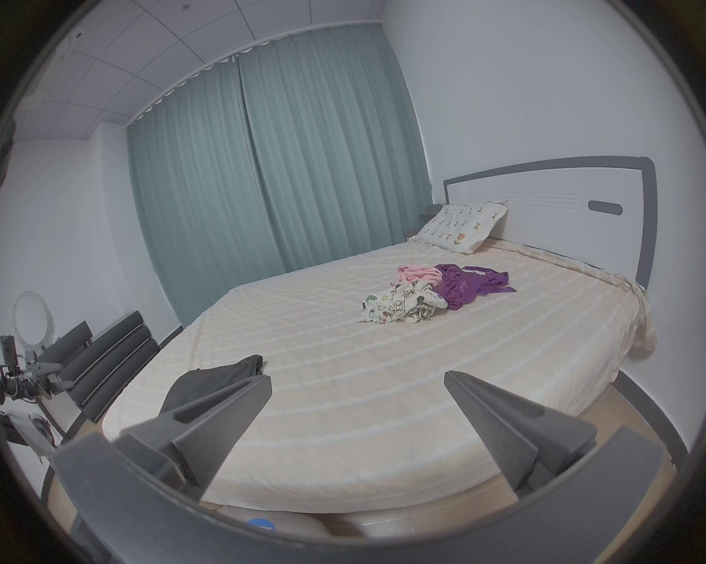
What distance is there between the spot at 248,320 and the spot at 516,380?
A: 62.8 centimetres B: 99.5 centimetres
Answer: B: 99.5 centimetres
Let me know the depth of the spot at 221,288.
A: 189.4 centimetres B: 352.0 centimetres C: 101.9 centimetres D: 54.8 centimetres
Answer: A: 189.4 centimetres
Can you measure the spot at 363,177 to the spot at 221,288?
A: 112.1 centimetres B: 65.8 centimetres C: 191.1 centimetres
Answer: C: 191.1 centimetres
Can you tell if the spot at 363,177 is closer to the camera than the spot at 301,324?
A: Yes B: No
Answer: B: No
